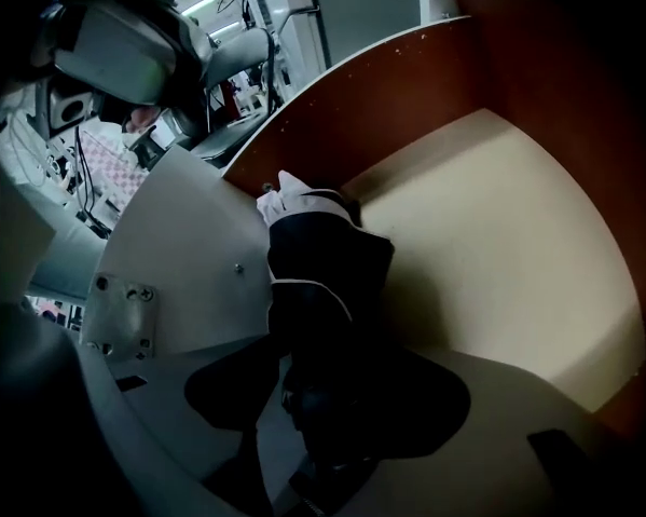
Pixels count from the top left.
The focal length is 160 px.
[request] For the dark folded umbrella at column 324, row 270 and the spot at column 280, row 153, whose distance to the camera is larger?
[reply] Probably the spot at column 280, row 153.
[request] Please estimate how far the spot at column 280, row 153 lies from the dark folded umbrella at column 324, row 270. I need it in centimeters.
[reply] Just about 12.5 cm.
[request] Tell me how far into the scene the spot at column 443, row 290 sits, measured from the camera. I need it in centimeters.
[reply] 10.7 cm.
